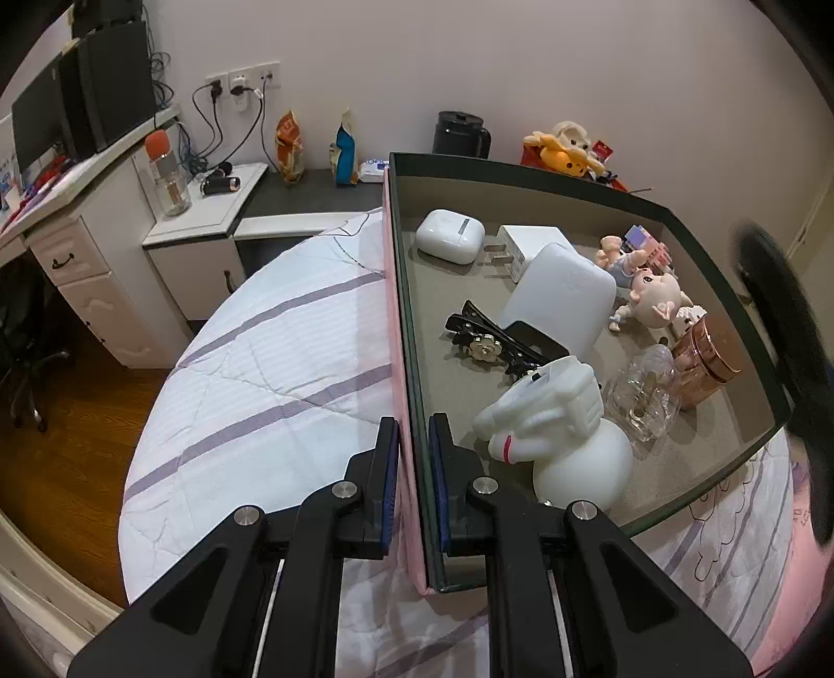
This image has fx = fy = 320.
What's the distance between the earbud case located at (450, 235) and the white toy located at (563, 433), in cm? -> 14.0
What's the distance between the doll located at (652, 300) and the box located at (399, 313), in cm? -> 16.3
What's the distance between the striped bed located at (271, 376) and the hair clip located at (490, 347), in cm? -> 11.0
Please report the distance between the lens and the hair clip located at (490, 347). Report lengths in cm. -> 15.6
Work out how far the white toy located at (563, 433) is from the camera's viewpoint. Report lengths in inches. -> 4.1
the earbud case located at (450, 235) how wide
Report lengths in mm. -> 43
